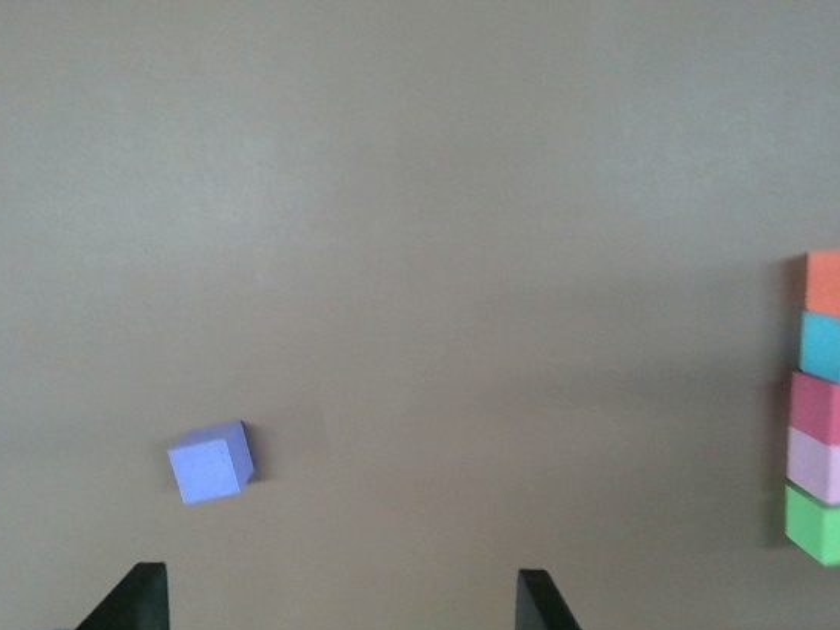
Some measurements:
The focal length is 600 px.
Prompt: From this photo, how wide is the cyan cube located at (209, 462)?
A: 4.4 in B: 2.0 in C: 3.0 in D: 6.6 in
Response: C: 3.0 in

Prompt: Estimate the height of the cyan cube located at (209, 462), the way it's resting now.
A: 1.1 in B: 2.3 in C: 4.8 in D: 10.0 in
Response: B: 2.3 in

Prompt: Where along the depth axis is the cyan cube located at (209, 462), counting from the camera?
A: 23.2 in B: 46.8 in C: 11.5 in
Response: A: 23.2 in

